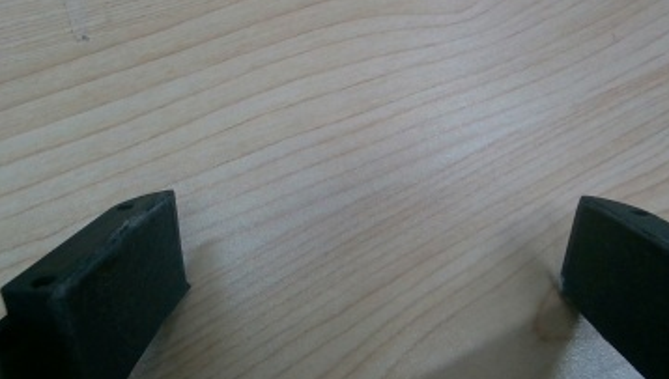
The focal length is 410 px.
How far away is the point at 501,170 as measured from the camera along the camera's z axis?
4.44 inches

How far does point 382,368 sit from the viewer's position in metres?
0.090

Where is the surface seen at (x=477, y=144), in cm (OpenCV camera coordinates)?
(4.1, -1.3, 11.6)

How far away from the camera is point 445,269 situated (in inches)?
3.95

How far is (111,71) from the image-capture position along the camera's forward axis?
12.7 cm

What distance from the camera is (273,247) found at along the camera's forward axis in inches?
4.03

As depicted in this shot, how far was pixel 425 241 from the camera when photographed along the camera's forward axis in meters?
0.104

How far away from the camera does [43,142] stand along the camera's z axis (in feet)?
0.377

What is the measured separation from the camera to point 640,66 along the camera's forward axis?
0.130m

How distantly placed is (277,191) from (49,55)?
8.9cm

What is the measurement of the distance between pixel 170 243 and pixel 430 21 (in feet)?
0.362

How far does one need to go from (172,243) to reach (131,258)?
12 millimetres

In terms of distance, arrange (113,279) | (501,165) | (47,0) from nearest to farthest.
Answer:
(113,279), (501,165), (47,0)

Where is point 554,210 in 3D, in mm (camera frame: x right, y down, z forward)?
(59, 6, 107)

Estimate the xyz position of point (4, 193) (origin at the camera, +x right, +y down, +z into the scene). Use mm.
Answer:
(-88, 1, 108)

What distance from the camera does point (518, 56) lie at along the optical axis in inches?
5.20

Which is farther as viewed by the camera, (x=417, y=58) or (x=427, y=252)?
(x=417, y=58)

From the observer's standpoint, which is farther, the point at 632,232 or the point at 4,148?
the point at 4,148

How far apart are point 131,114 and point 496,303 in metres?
0.113

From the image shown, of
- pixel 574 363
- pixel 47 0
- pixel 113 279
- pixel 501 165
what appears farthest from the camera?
pixel 47 0

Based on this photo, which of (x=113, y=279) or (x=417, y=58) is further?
(x=417, y=58)

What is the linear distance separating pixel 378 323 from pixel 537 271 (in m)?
0.042

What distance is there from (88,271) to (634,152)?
13.7cm
